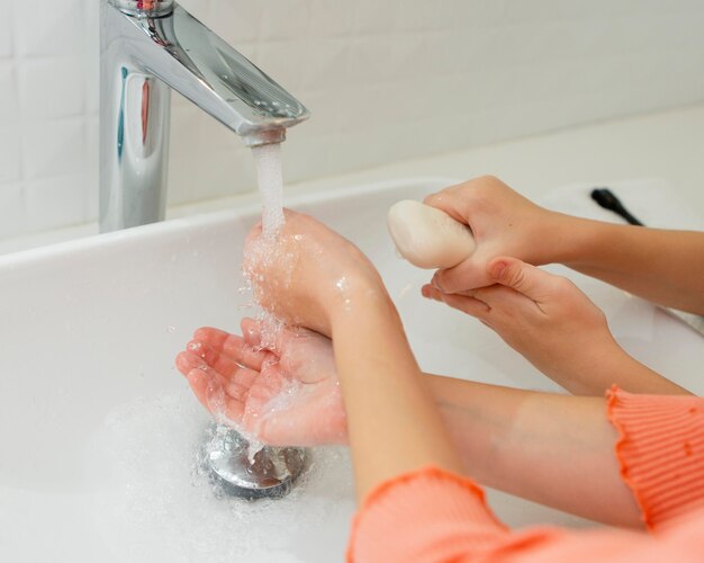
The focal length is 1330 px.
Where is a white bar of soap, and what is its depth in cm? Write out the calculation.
Location: (429, 235)
Opposite edges: (388, 215), (469, 255)
Size in the image = √((469 - 388)² + (255 - 215)²) = 90 px
Physical size ≈ 6.0 cm
Distance = focal length · physical size / size in the image = 1330 · 6.0 / 90 = 88.7 cm
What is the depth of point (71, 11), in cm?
91.5
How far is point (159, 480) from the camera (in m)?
0.890
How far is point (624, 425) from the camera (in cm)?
80.0
